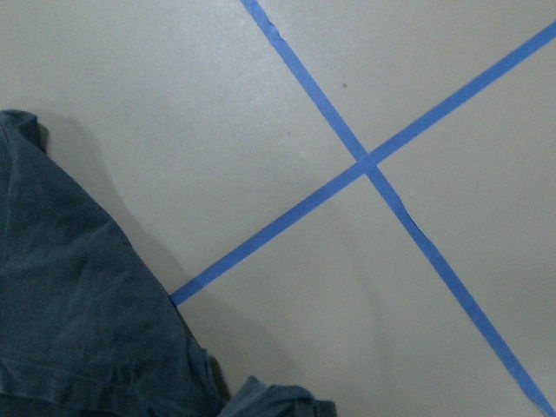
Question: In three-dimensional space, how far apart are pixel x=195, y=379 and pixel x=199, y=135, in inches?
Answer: Around 6.9 inches.

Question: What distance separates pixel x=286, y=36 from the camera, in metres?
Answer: 0.308 metres, roughly.

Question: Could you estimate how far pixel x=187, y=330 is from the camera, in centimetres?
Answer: It's 29.5 centimetres away.

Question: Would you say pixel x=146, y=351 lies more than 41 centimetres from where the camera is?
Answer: no

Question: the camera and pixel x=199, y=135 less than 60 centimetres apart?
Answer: yes

